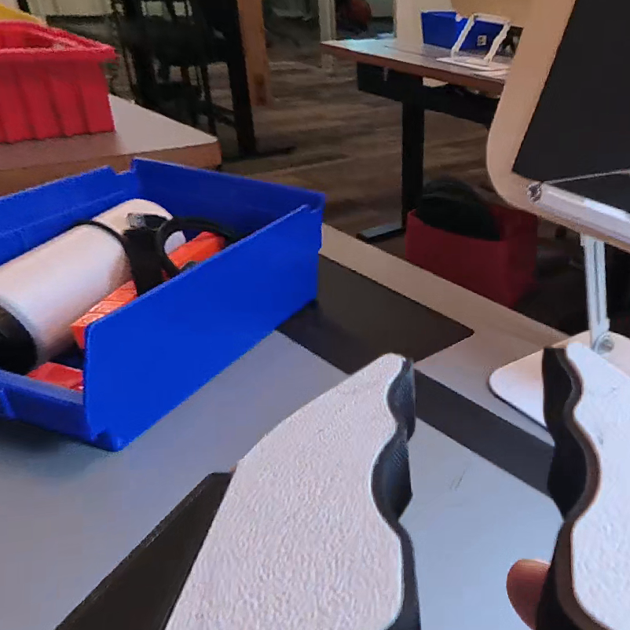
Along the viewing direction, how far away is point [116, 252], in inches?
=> 23.5 in
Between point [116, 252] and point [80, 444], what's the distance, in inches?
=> 7.2 in
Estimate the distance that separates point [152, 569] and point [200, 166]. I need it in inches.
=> 36.4 in
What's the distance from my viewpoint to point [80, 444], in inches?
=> 18.8 in
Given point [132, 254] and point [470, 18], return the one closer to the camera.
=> Point [132, 254]
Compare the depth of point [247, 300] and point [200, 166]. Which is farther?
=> Point [200, 166]
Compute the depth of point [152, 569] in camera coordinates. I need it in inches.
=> 3.3 in
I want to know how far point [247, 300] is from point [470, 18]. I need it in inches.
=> 76.5 in
